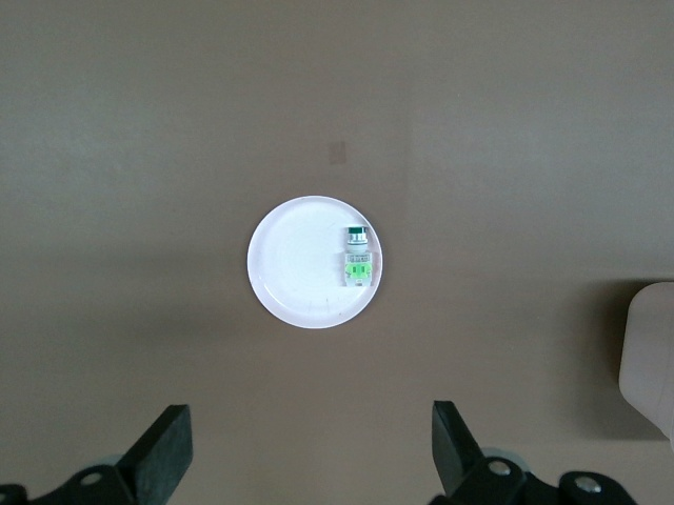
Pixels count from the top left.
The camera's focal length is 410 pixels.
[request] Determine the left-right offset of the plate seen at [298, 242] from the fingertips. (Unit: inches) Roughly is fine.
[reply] 2 in left
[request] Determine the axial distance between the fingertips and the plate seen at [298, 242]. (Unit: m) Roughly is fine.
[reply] 0.41 m
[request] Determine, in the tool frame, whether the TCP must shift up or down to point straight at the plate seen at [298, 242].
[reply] up
